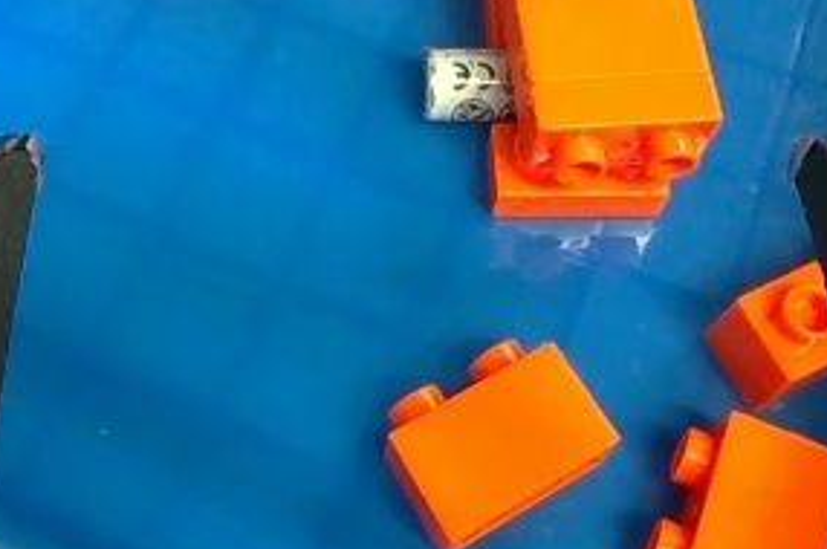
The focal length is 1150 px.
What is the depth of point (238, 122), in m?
0.206
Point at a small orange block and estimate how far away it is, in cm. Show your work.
Location: (773, 339)
Opposite edges: (756, 290), (803, 383)
Size in pixels = √((803 − 756)² + (383 − 290)²) = 104 px
Real size ≈ 1.5 cm
Distance = focal length × real size ÷ size in pixels = 1150 × 1.5 ÷ 104 = 16.6 cm
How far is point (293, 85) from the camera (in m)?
0.210
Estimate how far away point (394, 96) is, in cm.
20.8
